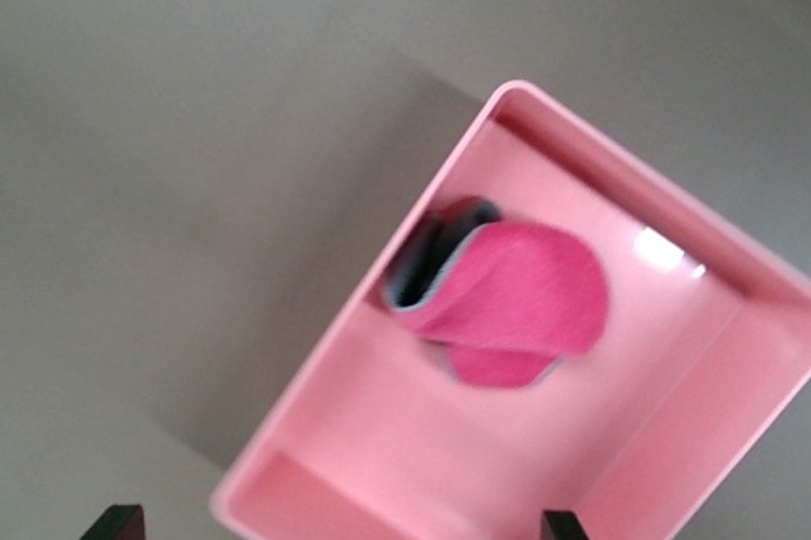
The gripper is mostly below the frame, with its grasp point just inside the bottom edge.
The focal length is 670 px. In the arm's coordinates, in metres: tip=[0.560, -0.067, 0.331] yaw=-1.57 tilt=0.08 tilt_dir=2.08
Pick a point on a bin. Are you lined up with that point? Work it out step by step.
Bin: at (407, 450)
Where the gripper would land: (402, 309)
Offset right in the image ≈ -0.001 m
Offset up in the image ≈ -0.122 m
Image right, in the arm's axes = (cos(yaw), sin(yaw)) = (cos(-1.57), sin(-1.57)) = (0.001, -1.000)
Image up, in the arm's axes = (-sin(yaw), cos(yaw)) = (1.000, 0.001)
Move = offset right × image right + offset up × image up = -0.001 × (0.001, -1.000) + (-0.122) × (1.000, 0.001) = (-0.122, 0.001) m
New position = tip + move = (0.560, -0.067) + (-0.122, 0.001) = (0.438, -0.066) m
Length of the move = √((-0.122)² + 0.001²) = 0.122 m
Lined up (within 0.02 m)? 0.122 ≥ 0.02, so no
